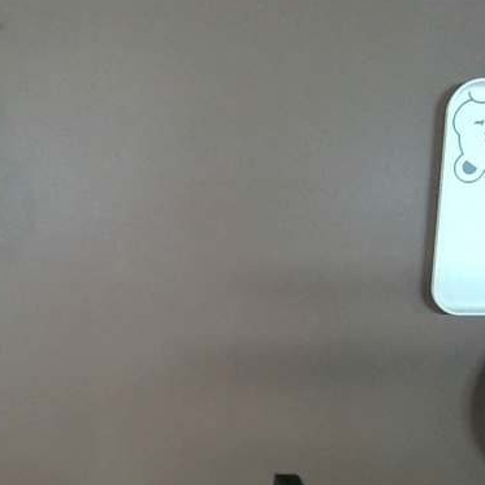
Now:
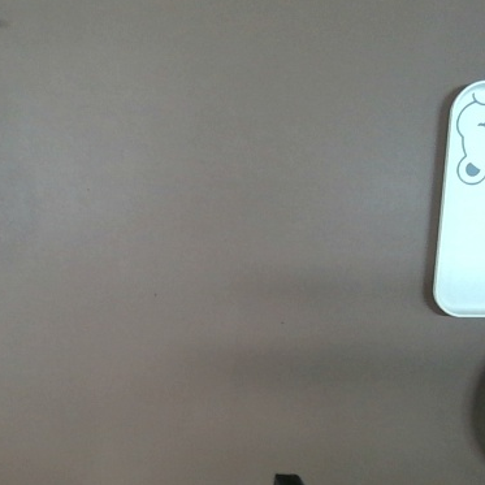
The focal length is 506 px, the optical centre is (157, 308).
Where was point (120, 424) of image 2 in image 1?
[119, 425]
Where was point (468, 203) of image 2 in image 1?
[466, 201]
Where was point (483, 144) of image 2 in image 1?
[479, 142]
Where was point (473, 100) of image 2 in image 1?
[470, 98]
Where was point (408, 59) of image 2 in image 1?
[404, 57]
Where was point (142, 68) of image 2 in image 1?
[138, 69]
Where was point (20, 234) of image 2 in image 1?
[17, 236]
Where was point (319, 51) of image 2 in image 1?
[314, 50]
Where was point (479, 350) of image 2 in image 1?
[477, 348]
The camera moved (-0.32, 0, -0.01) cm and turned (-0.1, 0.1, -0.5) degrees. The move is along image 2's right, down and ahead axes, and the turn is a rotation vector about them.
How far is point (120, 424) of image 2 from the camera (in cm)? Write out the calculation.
Same point in image 1: (119, 425)
Lens distortion: small
With the camera's turn undone = (119, 425) rotated by (0.1, -0.1, 0.5) degrees = (117, 424)
Parallax in x = 117 - 120 = -3 px, too small to triangulate
Depth ≈ 63.5 cm
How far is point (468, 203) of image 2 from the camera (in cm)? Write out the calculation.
Same point in image 1: (466, 201)
Lens distortion: small
With the camera's turn undone = (466, 201) rotated by (0.1, -0.1, 0.5) degrees = (466, 203)
Parallax in x = 466 - 468 = -2 px, too small to triangulate
Depth ≈ 58.1 cm
